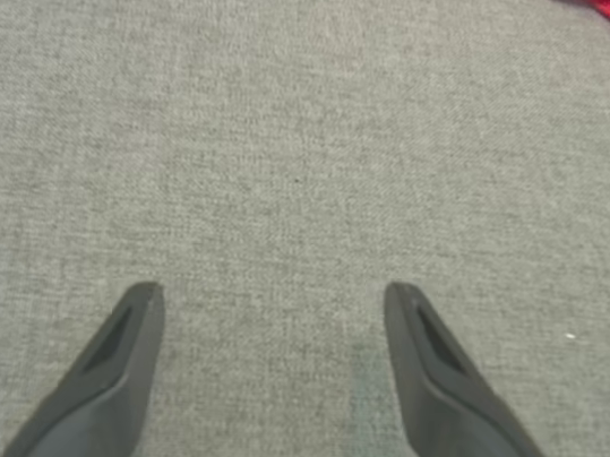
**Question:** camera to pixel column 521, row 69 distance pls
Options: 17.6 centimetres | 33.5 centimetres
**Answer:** 17.6 centimetres

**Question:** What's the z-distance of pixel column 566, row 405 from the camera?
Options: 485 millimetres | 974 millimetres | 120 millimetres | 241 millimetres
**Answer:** 120 millimetres

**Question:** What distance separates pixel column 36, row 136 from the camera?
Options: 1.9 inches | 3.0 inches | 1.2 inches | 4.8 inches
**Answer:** 4.8 inches

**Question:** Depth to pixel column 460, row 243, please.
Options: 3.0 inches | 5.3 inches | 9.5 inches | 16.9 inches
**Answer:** 5.3 inches

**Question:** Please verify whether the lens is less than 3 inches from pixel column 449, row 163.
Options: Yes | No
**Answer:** No

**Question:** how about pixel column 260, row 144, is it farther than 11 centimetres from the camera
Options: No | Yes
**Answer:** Yes

